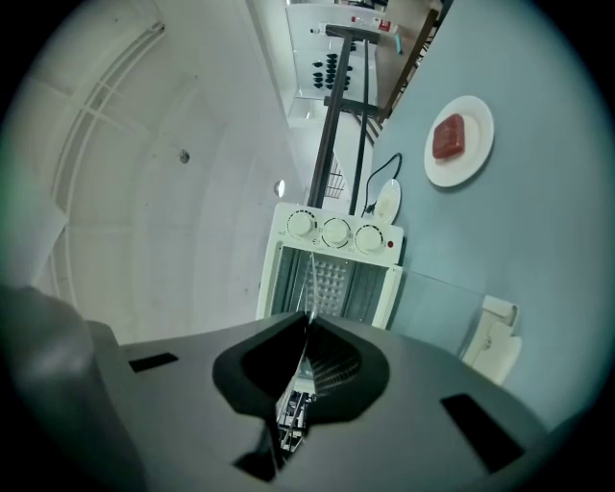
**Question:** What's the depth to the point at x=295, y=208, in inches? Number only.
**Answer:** 10.1

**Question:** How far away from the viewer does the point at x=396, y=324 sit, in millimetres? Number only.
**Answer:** 225

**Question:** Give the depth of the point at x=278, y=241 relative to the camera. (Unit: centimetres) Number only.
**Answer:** 26.0

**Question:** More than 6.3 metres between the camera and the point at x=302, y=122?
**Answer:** No

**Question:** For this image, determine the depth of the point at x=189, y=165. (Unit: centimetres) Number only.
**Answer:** 210.5

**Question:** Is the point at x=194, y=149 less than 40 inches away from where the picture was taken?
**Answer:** No

